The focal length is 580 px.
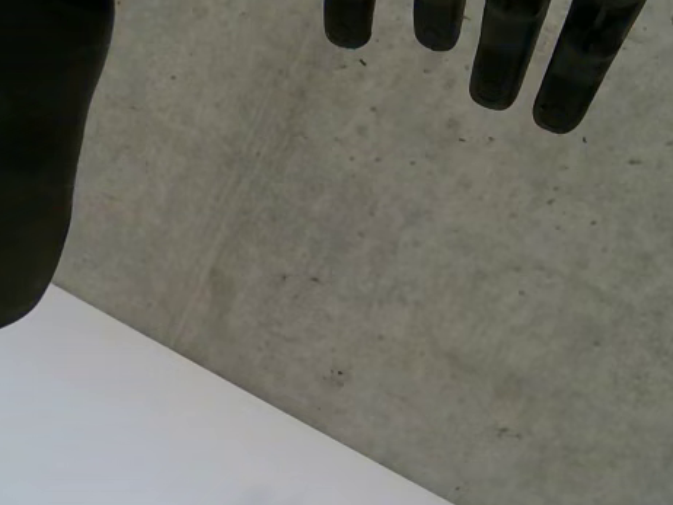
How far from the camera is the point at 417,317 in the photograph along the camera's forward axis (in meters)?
0.678

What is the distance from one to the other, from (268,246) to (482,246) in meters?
0.255

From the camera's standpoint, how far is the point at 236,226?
711 mm

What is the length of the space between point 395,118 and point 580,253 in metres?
0.258

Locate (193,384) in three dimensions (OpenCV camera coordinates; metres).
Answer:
(-0.169, 0.156, 0.673)

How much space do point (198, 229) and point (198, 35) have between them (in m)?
0.240

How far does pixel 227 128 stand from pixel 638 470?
2.036 feet

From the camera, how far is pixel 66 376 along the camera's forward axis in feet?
1.875

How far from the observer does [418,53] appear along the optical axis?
0.657 metres

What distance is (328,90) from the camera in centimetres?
67.9

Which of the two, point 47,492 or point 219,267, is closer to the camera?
point 47,492

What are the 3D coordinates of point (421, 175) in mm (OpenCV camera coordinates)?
(98, -89, 666)

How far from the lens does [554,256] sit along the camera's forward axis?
2.119 feet

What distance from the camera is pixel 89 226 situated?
2.455ft

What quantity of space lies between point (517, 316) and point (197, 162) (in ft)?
1.402

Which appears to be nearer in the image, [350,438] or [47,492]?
[47,492]

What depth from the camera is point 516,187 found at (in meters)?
0.648

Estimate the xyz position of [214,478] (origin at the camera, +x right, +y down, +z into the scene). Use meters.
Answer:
(-0.114, 0.212, 0.537)

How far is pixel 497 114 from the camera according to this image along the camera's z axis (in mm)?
645

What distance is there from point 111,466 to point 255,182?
358 millimetres
